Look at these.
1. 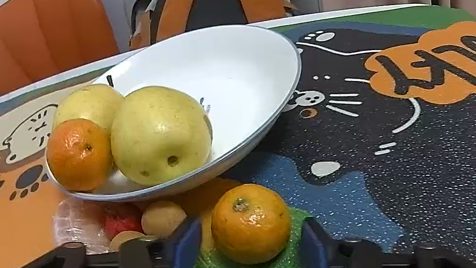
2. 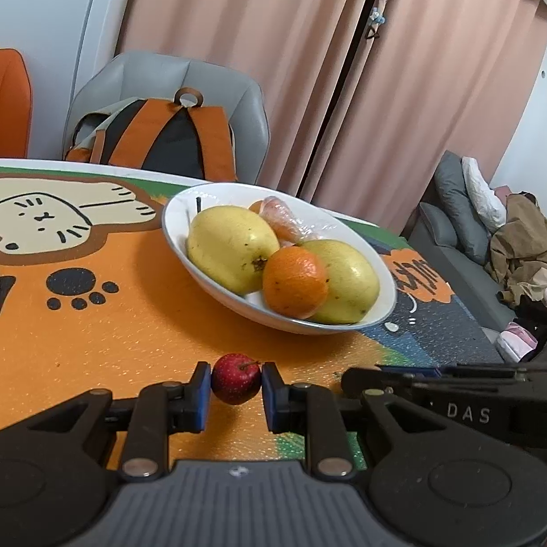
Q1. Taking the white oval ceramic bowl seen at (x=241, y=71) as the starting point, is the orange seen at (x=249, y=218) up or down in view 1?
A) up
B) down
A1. B)

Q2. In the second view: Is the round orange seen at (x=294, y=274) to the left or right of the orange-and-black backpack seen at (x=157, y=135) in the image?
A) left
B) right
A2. B)

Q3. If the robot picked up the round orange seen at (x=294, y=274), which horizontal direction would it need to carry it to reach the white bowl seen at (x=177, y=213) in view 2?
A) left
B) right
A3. A)

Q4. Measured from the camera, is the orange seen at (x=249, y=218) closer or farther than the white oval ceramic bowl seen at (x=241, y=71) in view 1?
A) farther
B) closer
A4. B)

